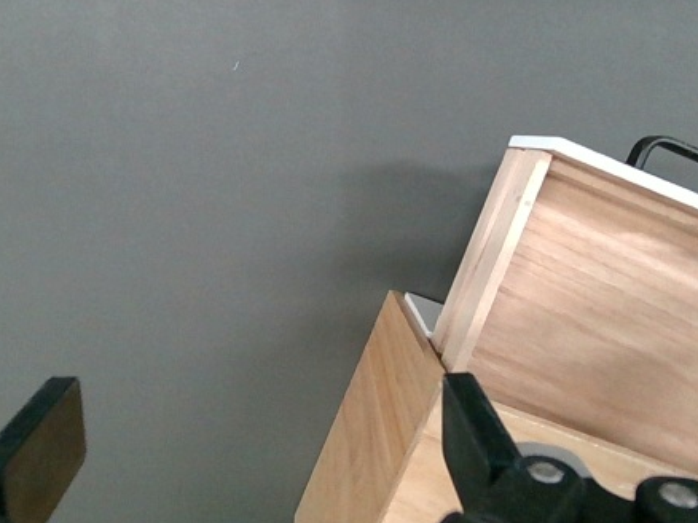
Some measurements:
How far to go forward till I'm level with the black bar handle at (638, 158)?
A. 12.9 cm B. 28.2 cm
B. 28.2 cm
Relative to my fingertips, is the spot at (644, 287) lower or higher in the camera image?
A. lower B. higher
B. higher
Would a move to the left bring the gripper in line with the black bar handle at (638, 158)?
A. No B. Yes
A. No
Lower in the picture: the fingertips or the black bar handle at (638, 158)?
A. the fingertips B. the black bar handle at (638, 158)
A. the fingertips
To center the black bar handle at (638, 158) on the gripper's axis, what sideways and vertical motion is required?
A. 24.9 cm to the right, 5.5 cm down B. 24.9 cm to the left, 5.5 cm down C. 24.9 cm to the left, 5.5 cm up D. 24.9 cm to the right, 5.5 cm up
D. 24.9 cm to the right, 5.5 cm up
